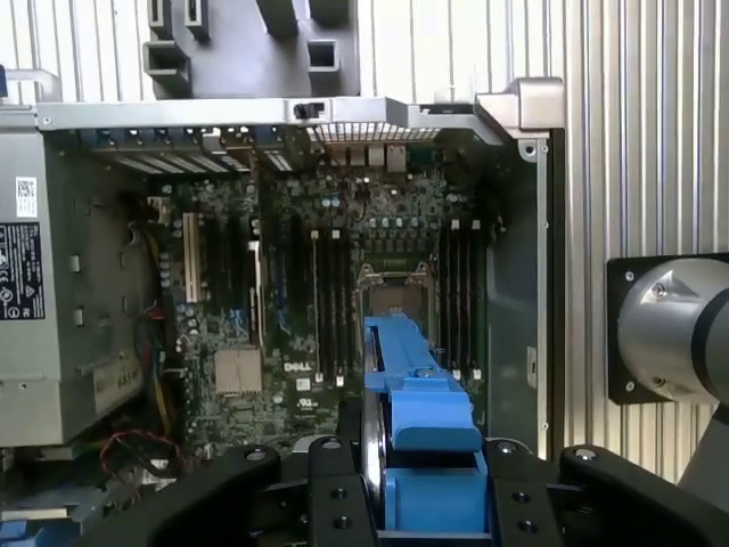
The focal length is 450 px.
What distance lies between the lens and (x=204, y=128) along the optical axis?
31.3cm

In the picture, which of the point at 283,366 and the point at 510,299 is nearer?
the point at 510,299

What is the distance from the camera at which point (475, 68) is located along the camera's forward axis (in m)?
0.462

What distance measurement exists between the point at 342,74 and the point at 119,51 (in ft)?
0.742

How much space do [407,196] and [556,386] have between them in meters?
0.227

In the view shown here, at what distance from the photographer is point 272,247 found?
0.432 m

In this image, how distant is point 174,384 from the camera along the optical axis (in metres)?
0.455

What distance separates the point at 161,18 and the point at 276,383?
14.52 inches

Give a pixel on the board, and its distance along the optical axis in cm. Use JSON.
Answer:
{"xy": [284, 308], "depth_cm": 45.0}

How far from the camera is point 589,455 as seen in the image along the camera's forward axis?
0.108m

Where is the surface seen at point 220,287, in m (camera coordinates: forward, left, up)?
(0.448, 0.143, -0.008)

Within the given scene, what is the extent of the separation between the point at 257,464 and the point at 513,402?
0.332m

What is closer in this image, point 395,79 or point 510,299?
point 510,299

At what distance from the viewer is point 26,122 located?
0.288 metres

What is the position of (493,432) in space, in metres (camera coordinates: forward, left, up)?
(0.449, -0.130, -0.152)

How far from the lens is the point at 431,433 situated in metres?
0.102

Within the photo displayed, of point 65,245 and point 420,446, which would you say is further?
point 65,245

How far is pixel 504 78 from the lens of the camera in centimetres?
46.3
